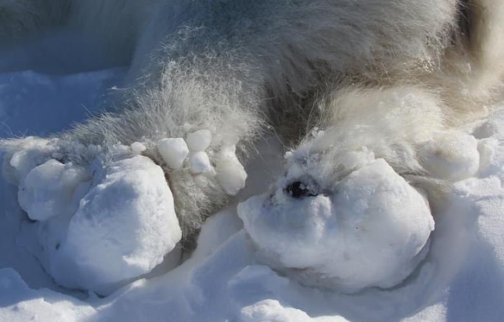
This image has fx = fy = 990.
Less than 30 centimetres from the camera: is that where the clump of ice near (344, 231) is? Nope
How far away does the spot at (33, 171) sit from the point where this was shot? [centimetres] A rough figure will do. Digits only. 63
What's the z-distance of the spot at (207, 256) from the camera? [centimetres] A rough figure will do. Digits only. 61
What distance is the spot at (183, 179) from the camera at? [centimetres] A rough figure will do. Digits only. 63
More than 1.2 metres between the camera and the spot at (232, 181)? Nope
